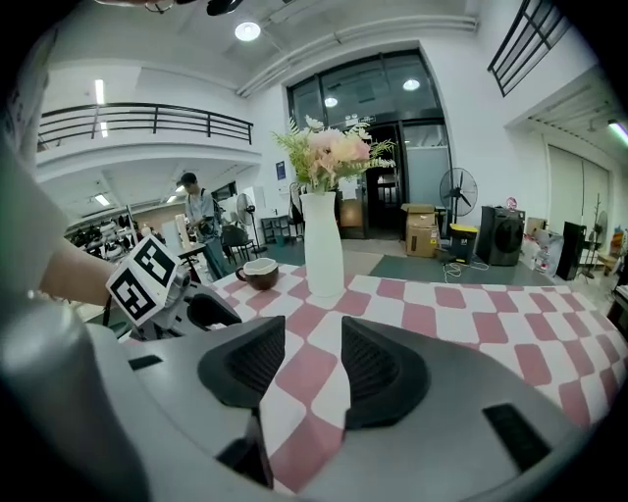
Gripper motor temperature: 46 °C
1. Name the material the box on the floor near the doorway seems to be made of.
Cardboard
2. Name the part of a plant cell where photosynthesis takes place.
The chloroplast
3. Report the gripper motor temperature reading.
46 °C
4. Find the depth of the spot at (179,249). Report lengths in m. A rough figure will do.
1.2 metres
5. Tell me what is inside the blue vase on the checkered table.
The vase is white, not blue, and it holds flowers.
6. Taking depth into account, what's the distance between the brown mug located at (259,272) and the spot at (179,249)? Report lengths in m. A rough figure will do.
1.5 metres
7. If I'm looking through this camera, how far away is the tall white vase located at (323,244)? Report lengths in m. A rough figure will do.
0.3 metres
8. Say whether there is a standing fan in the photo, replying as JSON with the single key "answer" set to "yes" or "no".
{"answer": "yes"}
